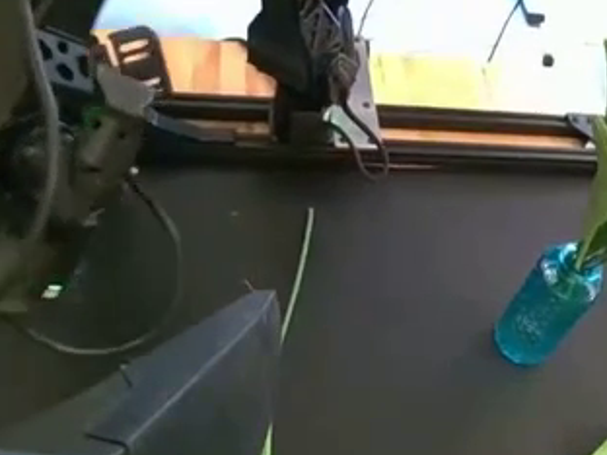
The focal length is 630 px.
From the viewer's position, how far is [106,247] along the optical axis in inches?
23.28

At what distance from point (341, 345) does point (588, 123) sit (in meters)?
0.427

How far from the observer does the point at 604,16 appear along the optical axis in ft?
8.079

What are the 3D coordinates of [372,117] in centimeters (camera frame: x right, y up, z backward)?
(7.7, 12.0, -68.1)

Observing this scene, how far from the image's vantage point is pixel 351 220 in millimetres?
632

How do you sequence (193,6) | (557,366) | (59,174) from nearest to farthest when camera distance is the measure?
(59,174) → (557,366) → (193,6)

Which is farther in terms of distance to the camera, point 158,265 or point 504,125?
point 504,125

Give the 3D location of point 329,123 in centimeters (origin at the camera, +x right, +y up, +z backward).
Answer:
(2.9, 10.8, -65.5)

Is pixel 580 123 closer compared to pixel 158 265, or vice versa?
pixel 158 265

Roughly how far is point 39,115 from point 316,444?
0.317 meters

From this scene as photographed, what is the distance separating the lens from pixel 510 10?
240.6 centimetres

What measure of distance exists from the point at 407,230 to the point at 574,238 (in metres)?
0.186

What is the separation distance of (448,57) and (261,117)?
271 mm

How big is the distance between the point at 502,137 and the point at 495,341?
268 mm

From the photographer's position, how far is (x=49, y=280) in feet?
1.286

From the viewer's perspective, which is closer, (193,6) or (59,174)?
(59,174)

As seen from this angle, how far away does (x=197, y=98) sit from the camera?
0.689 meters

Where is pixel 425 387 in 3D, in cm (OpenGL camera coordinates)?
(10.5, -13.7, -53.2)

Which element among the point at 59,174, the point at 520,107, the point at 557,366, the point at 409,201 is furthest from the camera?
the point at 520,107

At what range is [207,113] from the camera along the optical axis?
0.684 metres

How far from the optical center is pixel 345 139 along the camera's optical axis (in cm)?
66.2

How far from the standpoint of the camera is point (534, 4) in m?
2.457

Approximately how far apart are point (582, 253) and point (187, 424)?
427 millimetres
